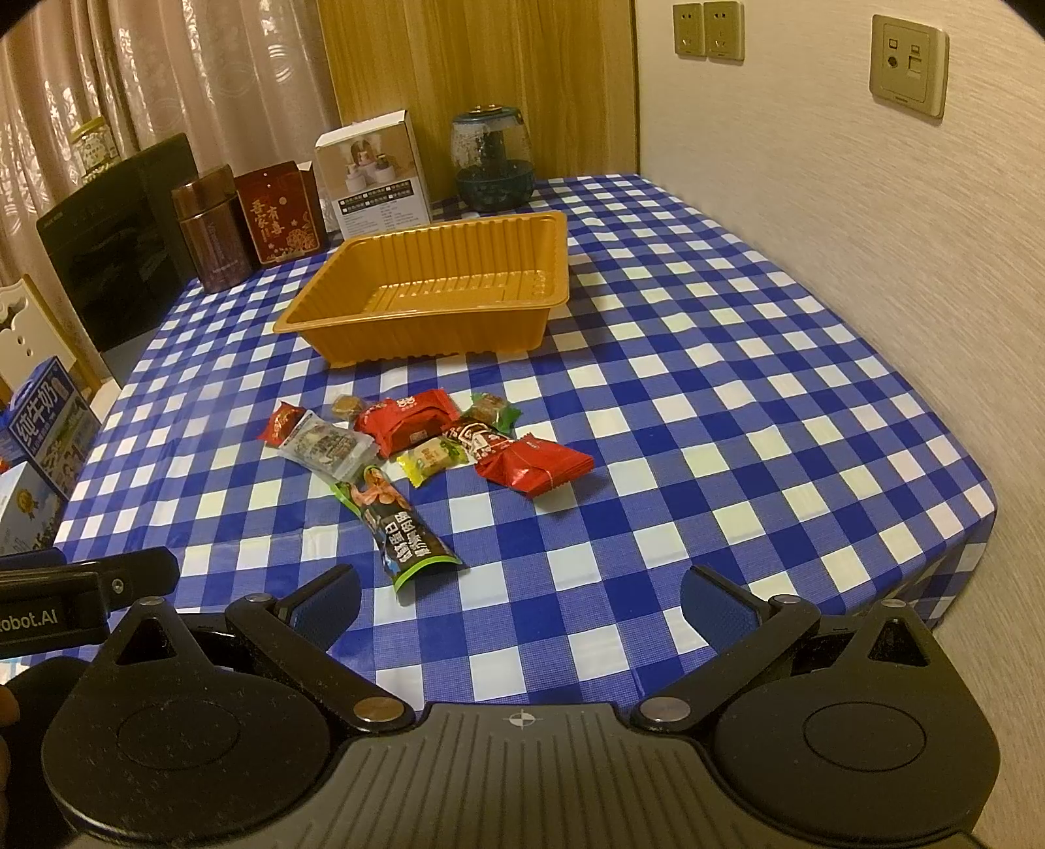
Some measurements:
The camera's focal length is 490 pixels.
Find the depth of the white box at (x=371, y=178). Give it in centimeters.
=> The white box at (x=371, y=178) sits about 59.1 centimeters away.
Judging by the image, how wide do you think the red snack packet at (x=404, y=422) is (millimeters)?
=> It measures about 37 millimeters.
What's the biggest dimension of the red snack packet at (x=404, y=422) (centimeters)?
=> 6.9 centimeters or so.
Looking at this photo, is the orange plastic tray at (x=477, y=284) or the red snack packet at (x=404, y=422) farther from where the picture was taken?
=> The orange plastic tray, I'd say.
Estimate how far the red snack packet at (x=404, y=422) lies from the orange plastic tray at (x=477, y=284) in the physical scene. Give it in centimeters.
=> Around 24.8 centimeters, point to point.
